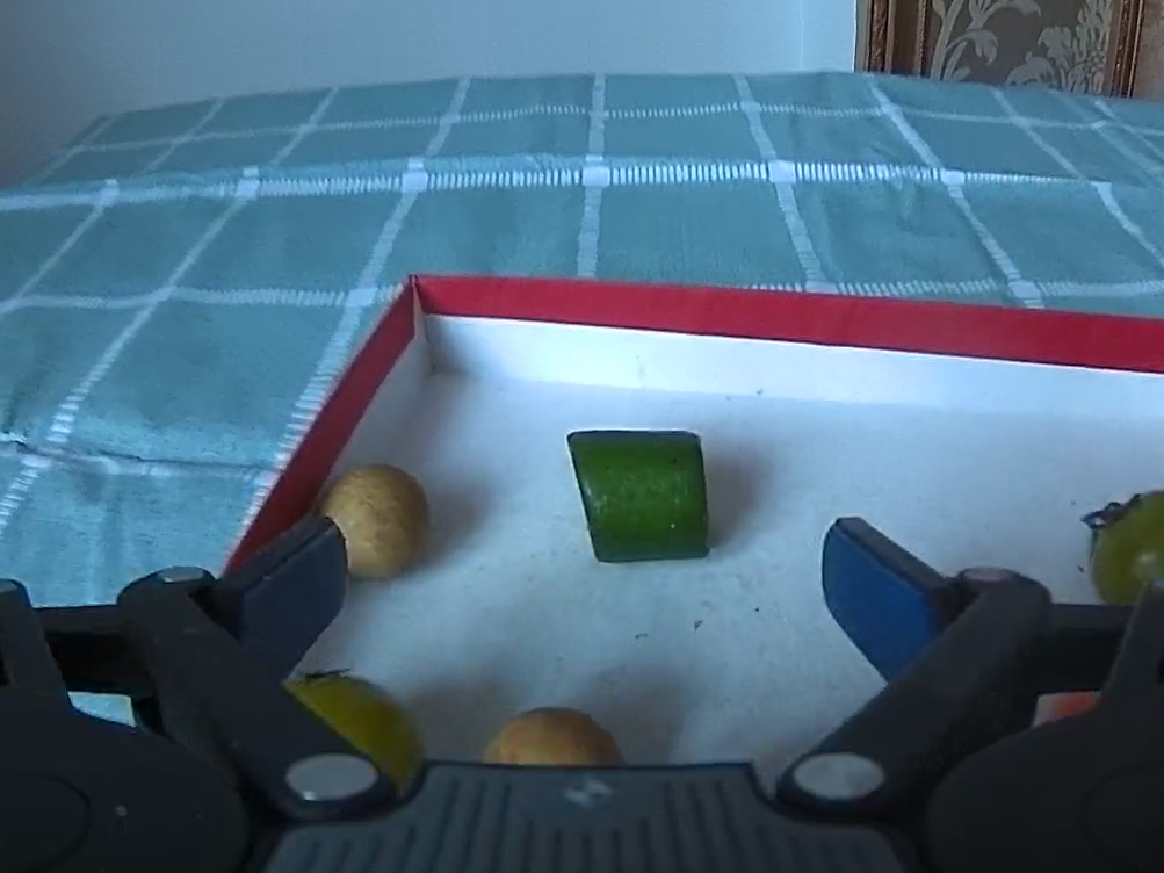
farther of the tray and the green cut fruit chunk located at (641, 482):
The tray.
